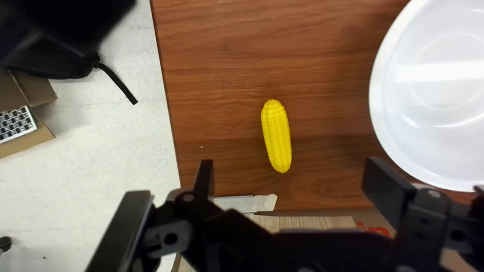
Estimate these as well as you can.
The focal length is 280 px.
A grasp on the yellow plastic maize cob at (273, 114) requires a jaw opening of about 2.9cm.
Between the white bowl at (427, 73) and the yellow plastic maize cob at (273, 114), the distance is 17.9cm.
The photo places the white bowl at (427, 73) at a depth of 30.8cm.
